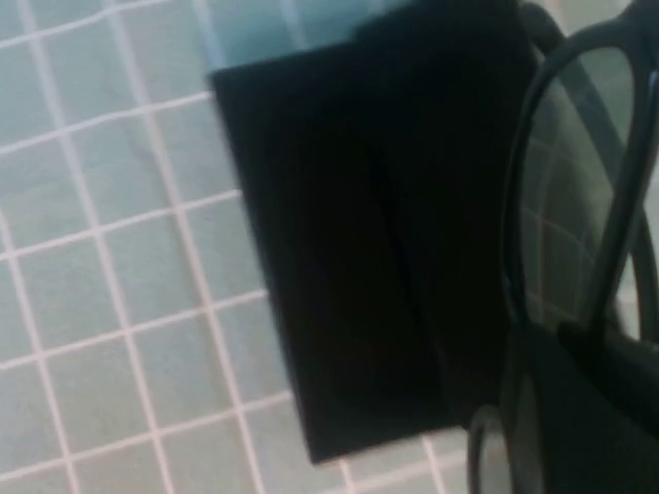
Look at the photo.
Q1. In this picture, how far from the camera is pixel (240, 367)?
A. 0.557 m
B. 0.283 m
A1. B

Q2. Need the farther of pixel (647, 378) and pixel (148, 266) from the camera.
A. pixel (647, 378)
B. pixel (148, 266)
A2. B

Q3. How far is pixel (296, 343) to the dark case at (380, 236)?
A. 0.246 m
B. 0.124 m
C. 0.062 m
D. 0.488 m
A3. C

